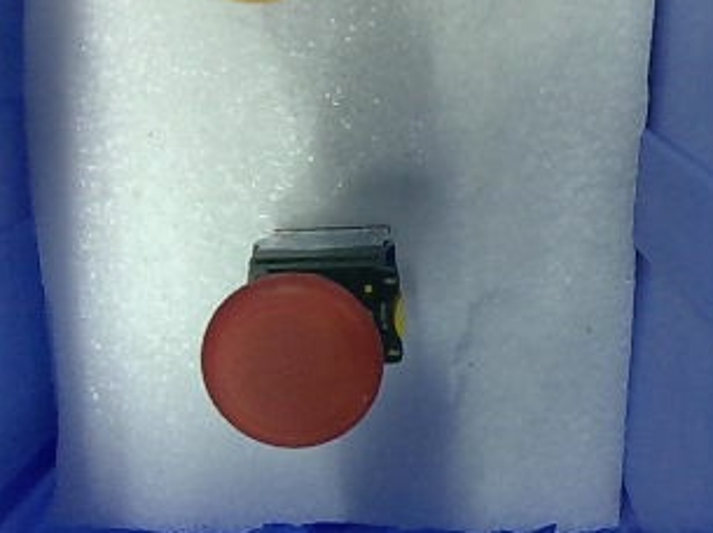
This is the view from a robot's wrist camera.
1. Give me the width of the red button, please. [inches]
1.5
